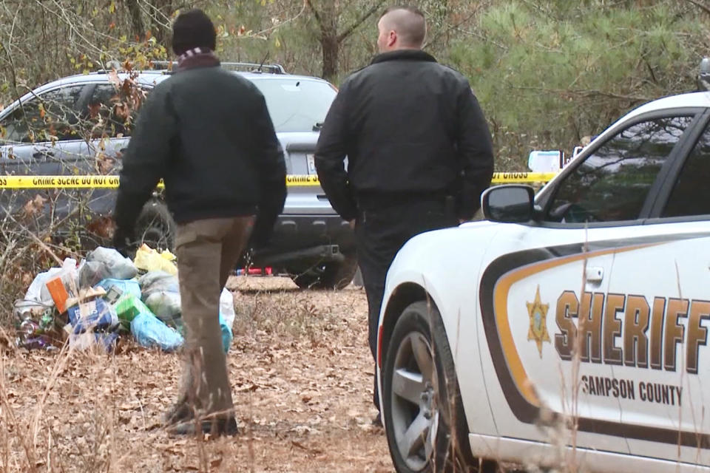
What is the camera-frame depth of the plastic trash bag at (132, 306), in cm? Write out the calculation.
Opposite edges: (118, 318), (148, 308)
Real span parallel to the image plane ≈ 20.7 cm
Apparent span = √((148 - 118)² + (318 - 308)²) = 32 px
Focal length ≈ 2790 px
Depth = focal length × real span / apparent span = 2790 × 20.7 / 32 = 1804.8 cm
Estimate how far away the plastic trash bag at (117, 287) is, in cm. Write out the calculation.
Opposite edges: (96, 285), (140, 288)
Real span parallel to the image plane ≈ 29.6 cm
Apparent span = √((140 - 96)² + (288 - 285)²) = 44 px
Depth = focal length × real span / apparent span = 2790 × 29.6 / 44 = 1876.9 cm
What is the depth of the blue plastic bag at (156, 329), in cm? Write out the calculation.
Opposite edges: (132, 319), (176, 349)
Real span parallel to the image plane ≈ 34.8 cm
Apparent span = √((176 - 132)² + (349 - 319)²) = 53 px
Depth = focal length × real span / apparent span = 2790 × 34.8 / 53 = 1831.9 cm
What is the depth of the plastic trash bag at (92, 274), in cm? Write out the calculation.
Opposite edges: (78, 275), (107, 276)
Real span parallel to the image plane ≈ 19.3 cm
Apparent span = √((107 - 78)² + (276 - 275)²) = 29 px
Depth = focal length × real span / apparent span = 2790 × 19.3 / 29 = 1856.8 cm
